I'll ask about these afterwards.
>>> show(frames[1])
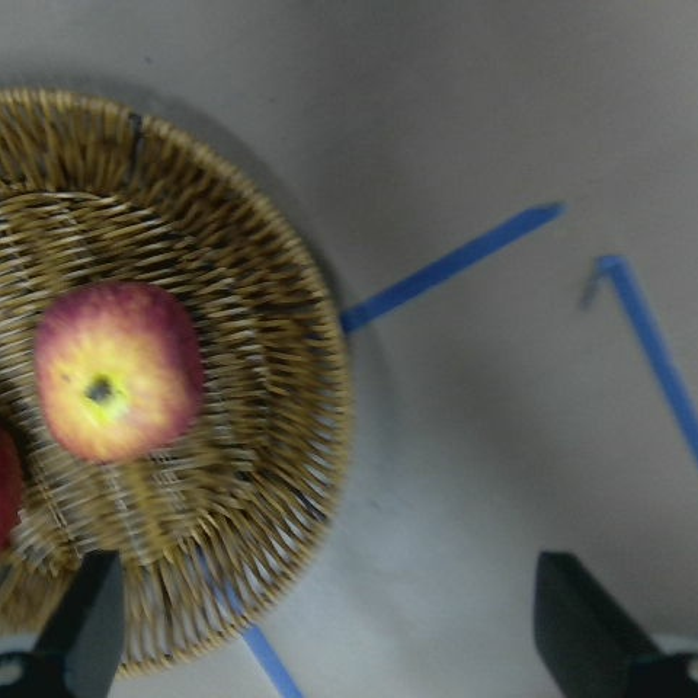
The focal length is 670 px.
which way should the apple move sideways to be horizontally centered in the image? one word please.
Right.
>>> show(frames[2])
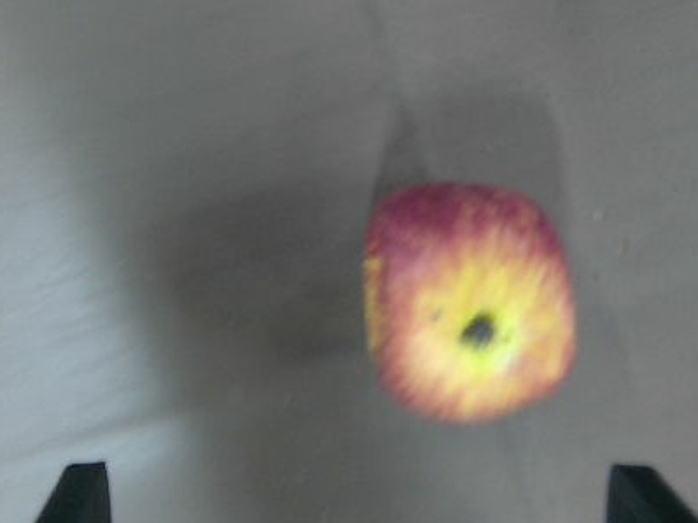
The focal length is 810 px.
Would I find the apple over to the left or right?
Right.
